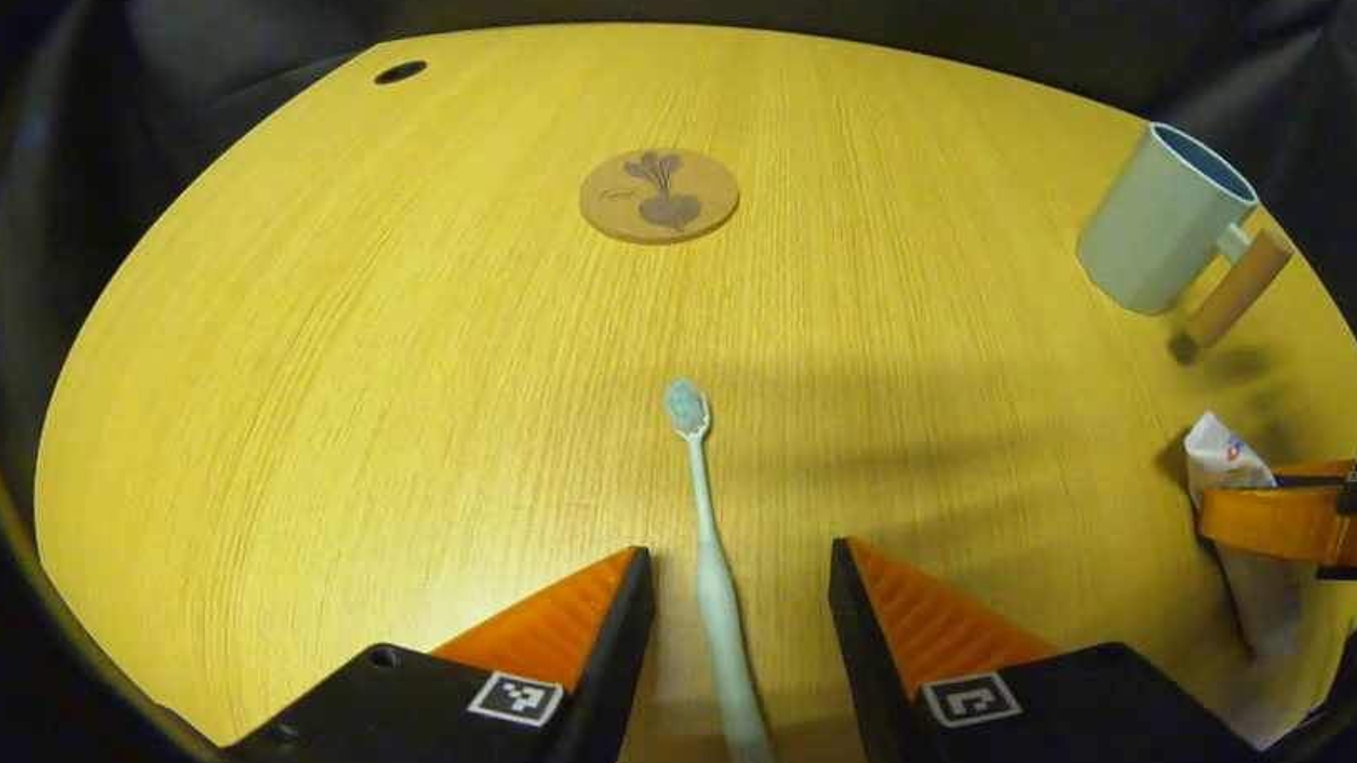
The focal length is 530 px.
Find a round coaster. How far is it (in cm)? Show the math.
Pixel: (658, 194)
Endpoints: (580, 195), (738, 195)
Size in the image = 738 - 580 = 158 px
Actual size ≈ 8.3 cm
Depth = focal length × actual size / size in the image = 530 × 8.3 / 158 = 27.8 cm
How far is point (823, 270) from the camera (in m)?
0.244
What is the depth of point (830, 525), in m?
0.166
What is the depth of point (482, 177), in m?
0.270
